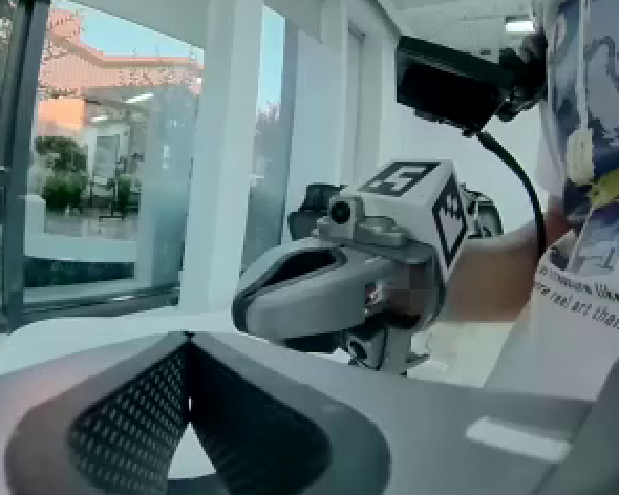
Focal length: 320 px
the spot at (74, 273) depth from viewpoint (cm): 112
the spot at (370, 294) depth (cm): 21
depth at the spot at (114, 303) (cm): 127
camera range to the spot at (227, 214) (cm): 136
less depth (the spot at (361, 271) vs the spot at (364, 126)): spot at (361, 271)
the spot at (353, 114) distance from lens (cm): 244
